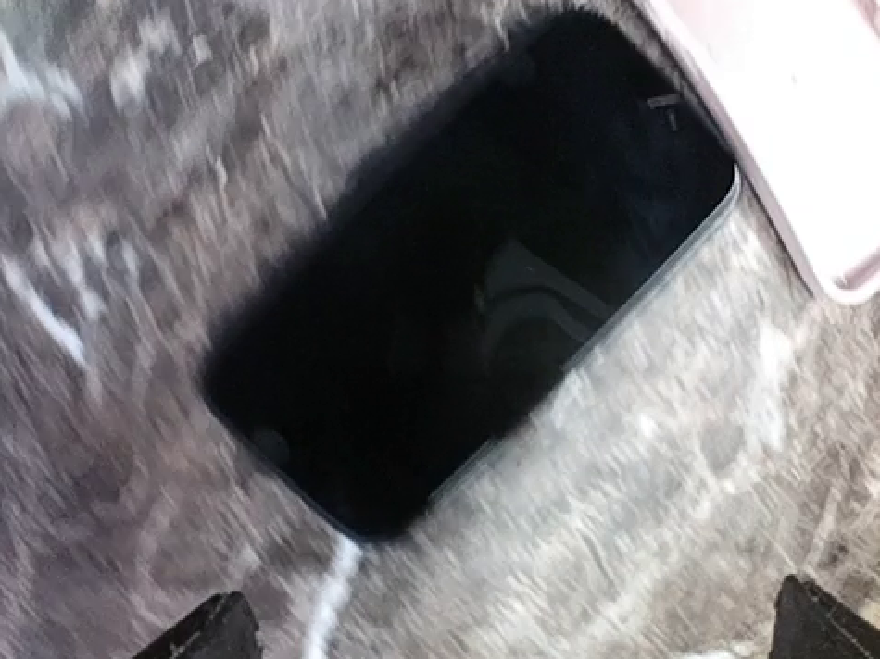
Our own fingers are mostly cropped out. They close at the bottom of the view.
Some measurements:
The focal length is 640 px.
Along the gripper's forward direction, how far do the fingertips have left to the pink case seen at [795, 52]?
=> 121 millimeters
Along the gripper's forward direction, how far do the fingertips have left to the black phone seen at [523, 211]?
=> 96 millimeters
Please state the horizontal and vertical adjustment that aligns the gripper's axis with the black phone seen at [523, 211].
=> Right 3 millimeters, then up 40 millimeters
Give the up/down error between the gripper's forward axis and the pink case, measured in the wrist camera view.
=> Up 86 millimeters
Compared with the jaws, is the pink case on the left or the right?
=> Right
